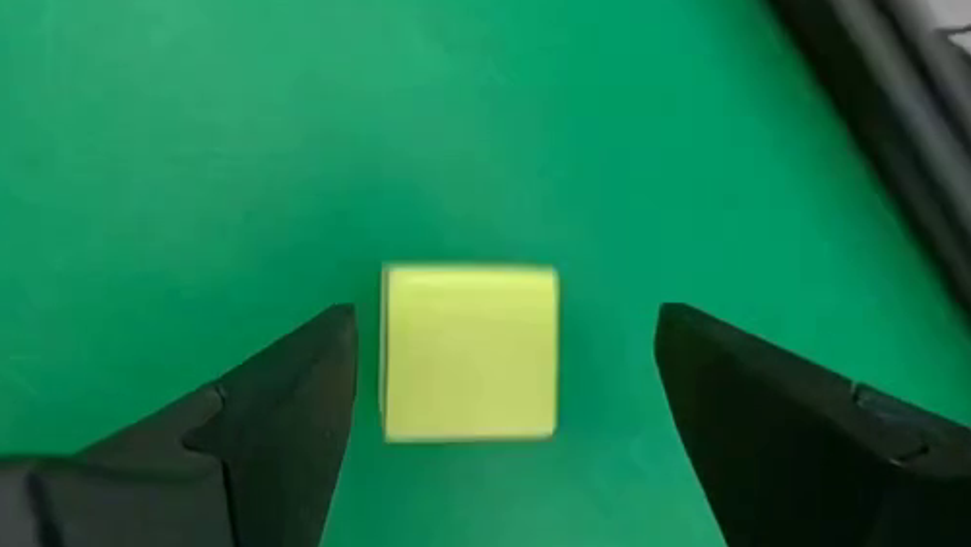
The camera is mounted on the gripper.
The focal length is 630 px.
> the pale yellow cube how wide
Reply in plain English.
Approximately 3.1cm.
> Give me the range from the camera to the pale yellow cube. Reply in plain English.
Looks like 10.8cm.
